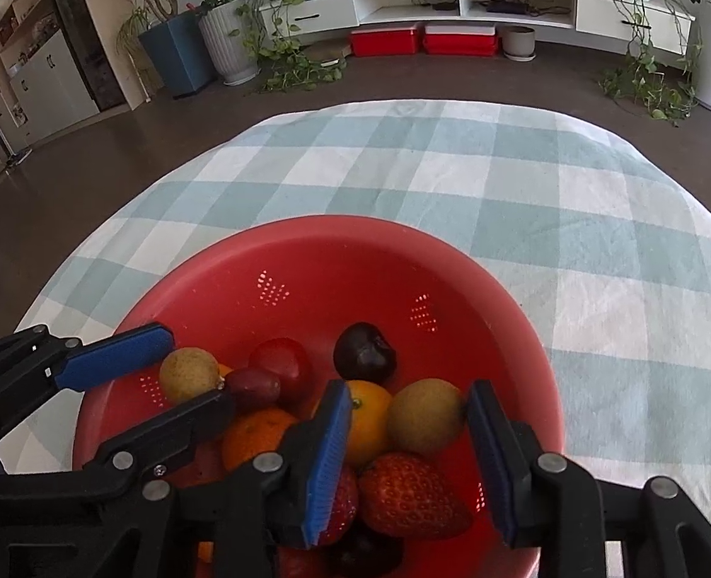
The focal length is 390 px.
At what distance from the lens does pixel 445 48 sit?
5.185 ft

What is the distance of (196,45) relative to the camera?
187.3 cm

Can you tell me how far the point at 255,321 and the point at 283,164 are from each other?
17.9cm

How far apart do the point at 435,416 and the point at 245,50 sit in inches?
89.02

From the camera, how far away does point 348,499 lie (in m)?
0.11

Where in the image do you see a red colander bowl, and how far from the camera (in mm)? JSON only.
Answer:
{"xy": [204, 290], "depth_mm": 184}

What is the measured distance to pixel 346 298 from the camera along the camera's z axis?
0.617 ft

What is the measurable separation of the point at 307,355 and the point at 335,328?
0.067 ft

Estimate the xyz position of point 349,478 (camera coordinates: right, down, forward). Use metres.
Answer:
(-0.003, 0.062, 0.116)

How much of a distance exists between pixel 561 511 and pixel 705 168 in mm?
1455

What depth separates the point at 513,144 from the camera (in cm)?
28.0

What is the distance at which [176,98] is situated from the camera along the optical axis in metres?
2.17

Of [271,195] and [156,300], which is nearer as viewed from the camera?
[156,300]

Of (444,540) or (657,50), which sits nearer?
(444,540)

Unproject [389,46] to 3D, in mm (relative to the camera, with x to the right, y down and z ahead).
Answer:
(133, -1225, 1677)

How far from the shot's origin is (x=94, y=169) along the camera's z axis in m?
1.87

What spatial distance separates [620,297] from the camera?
0.18 meters

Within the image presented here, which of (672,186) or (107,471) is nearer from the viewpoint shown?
(107,471)
